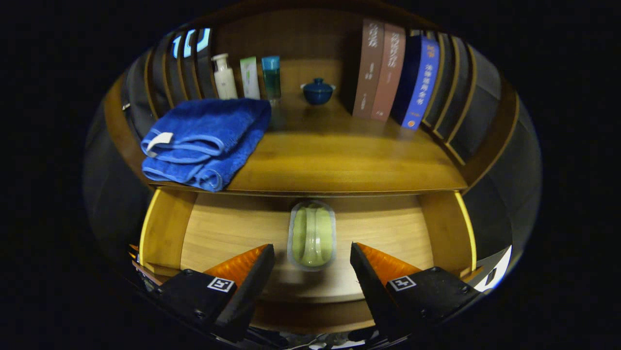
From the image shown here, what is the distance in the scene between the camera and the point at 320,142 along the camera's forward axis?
0.742 ft

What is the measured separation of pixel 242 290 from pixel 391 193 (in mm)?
179

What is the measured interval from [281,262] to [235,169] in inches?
6.77

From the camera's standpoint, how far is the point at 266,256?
0.111 m

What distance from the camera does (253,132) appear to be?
0.674 feet

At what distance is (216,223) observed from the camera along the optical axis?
0.823 ft

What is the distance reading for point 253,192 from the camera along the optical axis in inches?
6.60

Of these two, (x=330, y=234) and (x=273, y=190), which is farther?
(x=330, y=234)

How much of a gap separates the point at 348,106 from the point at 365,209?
26.6 centimetres

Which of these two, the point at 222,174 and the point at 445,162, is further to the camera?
the point at 445,162

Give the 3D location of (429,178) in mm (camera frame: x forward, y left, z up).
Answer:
(184, -164, 5)

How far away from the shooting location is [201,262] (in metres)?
0.196

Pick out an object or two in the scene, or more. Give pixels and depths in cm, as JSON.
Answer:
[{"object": "countertop", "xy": [335, 155], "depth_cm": 20.7}, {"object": "white pump bottle", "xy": [224, 77], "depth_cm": 22.7}, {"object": "white-and-green tube", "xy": [250, 78], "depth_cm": 24.9}, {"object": "folded blue towel", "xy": [206, 141], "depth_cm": 14.7}, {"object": "small dark blue lidded bowl", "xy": [318, 91], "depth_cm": 27.0}, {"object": "teal bottle", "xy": [271, 78], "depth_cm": 25.2}]

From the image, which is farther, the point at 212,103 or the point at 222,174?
the point at 212,103

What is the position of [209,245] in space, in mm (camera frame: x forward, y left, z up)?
(221, 192, -134)

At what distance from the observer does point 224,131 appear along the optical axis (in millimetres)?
151

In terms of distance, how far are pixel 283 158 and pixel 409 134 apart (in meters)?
0.246

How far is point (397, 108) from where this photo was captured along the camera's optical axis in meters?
0.275
